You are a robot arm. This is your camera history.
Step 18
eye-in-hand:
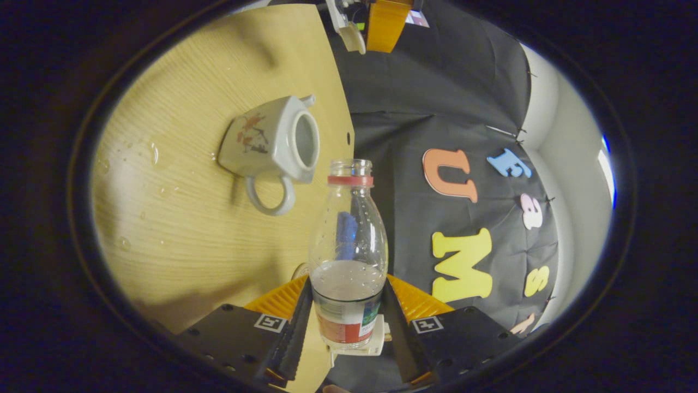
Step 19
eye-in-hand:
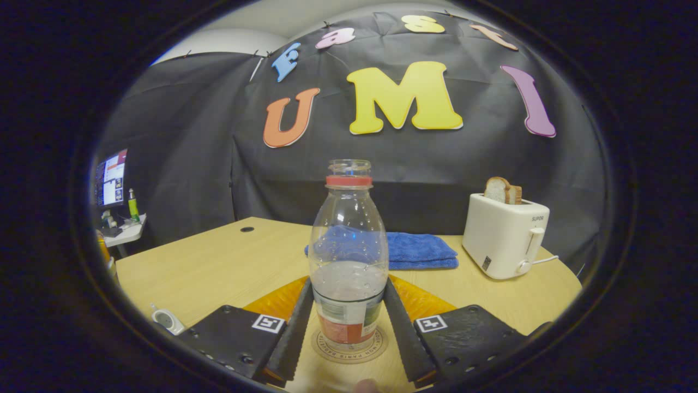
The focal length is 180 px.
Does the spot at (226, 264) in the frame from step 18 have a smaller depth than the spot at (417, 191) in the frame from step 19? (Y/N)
Y.

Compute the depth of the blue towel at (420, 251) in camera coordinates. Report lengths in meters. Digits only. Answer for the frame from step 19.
0.332

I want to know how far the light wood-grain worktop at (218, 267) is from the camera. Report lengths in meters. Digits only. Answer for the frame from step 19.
0.285

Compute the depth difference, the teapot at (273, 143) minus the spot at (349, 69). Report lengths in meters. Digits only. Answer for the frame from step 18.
-0.582

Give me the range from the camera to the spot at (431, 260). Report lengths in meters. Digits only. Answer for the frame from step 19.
0.301

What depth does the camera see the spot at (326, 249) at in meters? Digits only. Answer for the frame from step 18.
0.105

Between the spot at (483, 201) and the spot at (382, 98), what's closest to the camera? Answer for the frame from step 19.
spot at (483, 201)

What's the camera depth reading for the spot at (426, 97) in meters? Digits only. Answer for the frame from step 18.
0.715

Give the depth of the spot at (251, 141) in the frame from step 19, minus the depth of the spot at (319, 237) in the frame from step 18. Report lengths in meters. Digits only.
0.644

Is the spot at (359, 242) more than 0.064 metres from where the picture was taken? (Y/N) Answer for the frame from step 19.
Y.

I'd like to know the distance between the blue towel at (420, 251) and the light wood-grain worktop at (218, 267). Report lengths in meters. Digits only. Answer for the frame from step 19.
0.453

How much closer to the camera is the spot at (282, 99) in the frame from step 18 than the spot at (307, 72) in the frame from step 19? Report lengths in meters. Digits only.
0.508

